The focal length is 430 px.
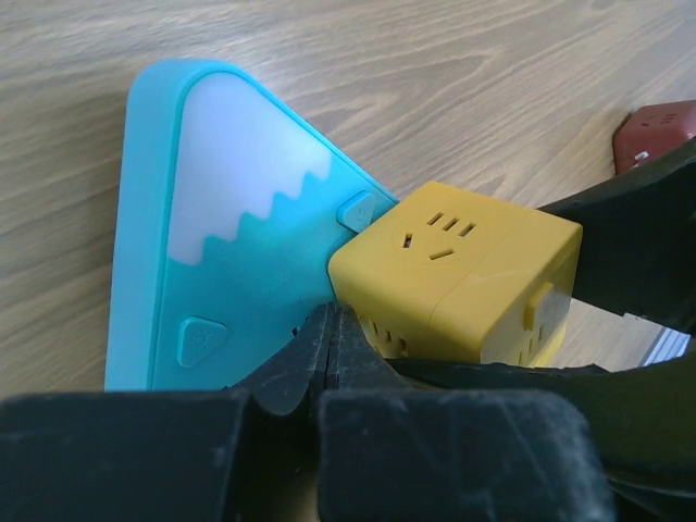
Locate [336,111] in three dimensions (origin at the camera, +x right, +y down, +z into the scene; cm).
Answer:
(-0.6, -6.7, 18.3)

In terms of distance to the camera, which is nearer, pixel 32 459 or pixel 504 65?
pixel 32 459

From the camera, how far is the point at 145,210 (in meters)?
0.102

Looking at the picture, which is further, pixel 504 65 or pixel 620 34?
pixel 620 34

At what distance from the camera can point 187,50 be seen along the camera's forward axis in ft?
0.464

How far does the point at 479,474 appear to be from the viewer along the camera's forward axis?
0.030 metres

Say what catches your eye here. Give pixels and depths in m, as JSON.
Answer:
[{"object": "triangle", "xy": [216, 288], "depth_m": 0.115}]

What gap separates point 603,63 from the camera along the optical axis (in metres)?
0.338

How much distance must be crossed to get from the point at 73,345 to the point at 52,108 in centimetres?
7.2

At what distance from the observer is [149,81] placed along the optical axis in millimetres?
98

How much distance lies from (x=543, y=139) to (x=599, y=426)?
0.273 meters

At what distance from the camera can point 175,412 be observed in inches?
1.30

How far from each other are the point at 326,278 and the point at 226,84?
67 mm

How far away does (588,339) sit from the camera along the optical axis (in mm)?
408

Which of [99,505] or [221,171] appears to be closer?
[99,505]

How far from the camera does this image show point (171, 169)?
0.097 metres

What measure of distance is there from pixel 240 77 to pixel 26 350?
10.3 cm

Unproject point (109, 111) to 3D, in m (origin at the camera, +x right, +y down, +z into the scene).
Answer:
(-0.075, -0.048, 0.130)
